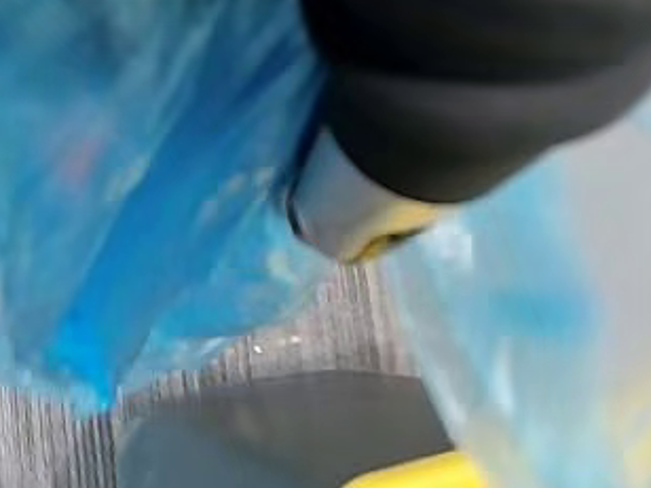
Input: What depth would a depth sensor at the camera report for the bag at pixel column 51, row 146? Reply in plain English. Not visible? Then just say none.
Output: Around 10.1 cm.
